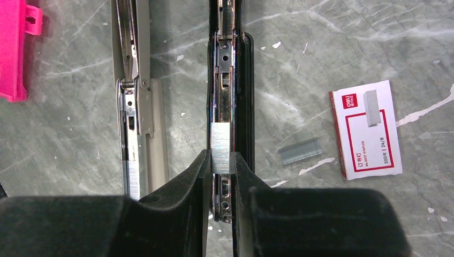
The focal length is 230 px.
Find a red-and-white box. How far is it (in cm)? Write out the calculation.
Position in the image: (361, 104)
Edges: (359, 85), (372, 175)
Size in the image = sqrt((372 - 359)^2 + (175 - 85)^2) = 91 px
Actual size ≈ 6.7 cm
Depth = focal length * actual size / size in the image = 230 * 6.7 / 91 = 16.9 cm
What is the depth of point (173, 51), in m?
0.202
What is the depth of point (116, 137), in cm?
22.1
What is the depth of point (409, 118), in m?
0.172
